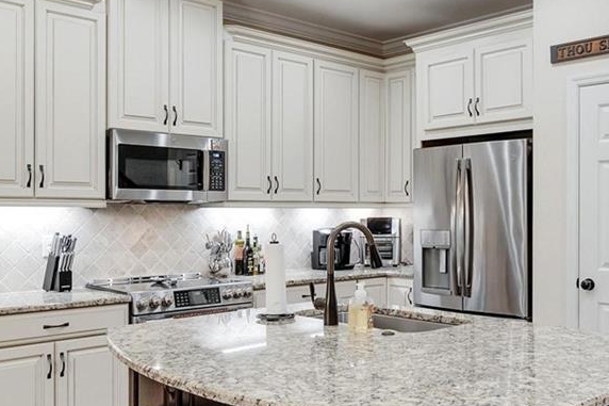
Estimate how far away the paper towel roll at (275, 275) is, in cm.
255.3
